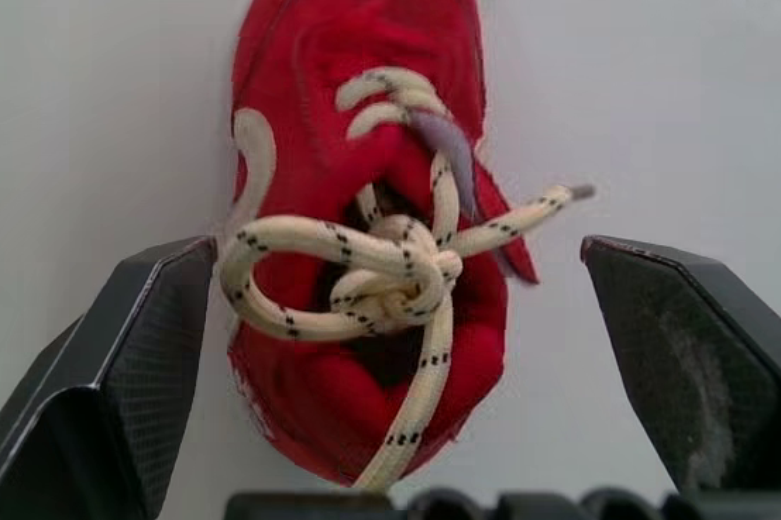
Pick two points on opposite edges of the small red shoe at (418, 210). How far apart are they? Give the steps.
Real size ≈ 6.4 cm
Endpoints: (238, 199), (541, 218)
Size in the image = √((541 − 238)² + (218 − 199)²) = 304 px
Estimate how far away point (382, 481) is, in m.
0.084
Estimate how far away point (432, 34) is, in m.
0.131
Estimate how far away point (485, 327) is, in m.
0.104
